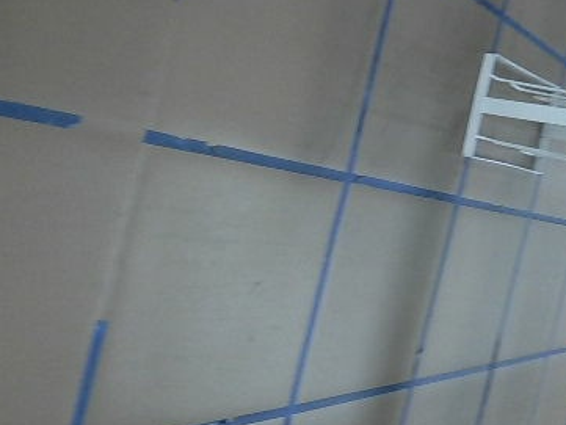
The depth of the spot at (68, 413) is 54.4cm.
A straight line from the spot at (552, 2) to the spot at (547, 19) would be 2.7cm long.
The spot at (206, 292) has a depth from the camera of 61.7cm.
